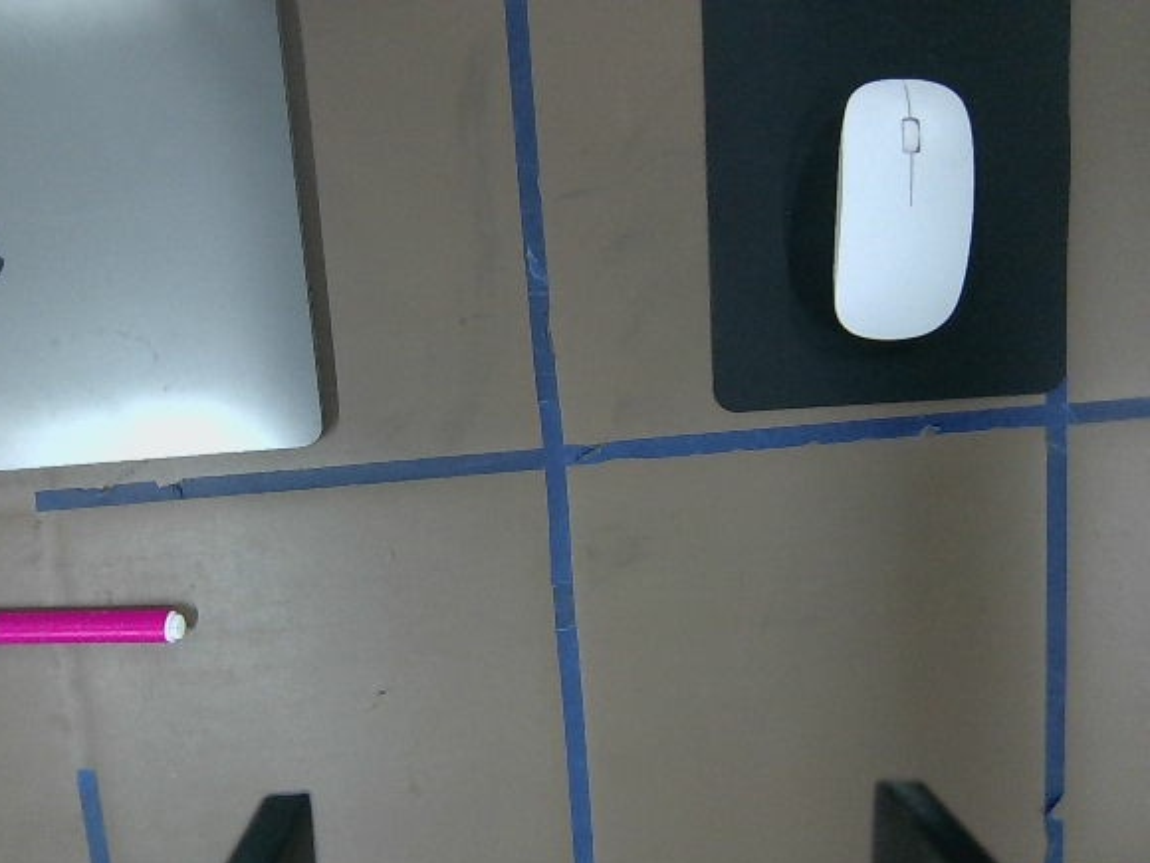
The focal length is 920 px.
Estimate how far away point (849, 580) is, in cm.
44.7
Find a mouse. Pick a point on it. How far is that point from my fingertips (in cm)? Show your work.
Where the fingertips would meet: pixel (587, 808), depth ≈ 16.0 cm
Mouse: pixel (905, 159), depth ≈ 39.5 cm
Forward = object depth - fingertip depth = 39.5 - 16.0 = 23.5 cm
Right of the fingertips ≈ 15.3 cm
Down from the fingertips ≈ -19.3 cm
Straight-line distance = sqrt(forward^2 + right^2 + down^2) = sqrt(23.5^2 + 15.3^2 + (-19.3)^2) = 34.0 cm
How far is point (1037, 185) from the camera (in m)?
0.42
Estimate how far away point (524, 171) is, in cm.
41.9
